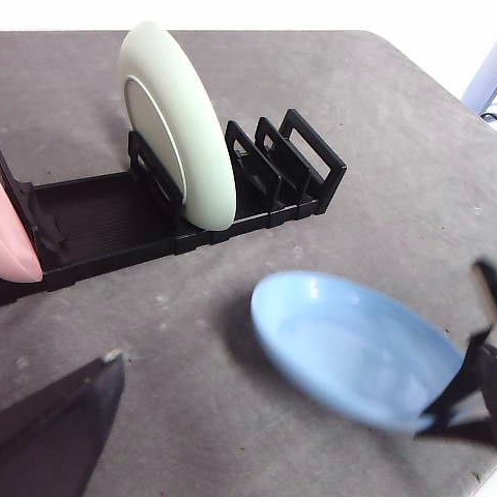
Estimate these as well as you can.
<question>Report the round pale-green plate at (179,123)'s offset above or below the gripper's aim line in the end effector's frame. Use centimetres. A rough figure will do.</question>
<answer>Up: 3 cm</answer>
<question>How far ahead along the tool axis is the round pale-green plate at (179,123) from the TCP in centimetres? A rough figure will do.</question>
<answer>28 cm</answer>
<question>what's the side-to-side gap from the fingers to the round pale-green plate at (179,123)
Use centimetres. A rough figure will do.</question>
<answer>Left: 10 cm</answer>
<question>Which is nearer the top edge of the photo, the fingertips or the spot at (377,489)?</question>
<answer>The fingertips</answer>
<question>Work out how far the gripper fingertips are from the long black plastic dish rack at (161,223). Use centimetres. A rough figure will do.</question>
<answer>41 cm</answer>
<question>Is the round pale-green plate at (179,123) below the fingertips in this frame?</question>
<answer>No</answer>
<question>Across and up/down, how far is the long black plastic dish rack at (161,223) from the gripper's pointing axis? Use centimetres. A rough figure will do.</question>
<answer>Left: 15 cm, then down: 8 cm</answer>
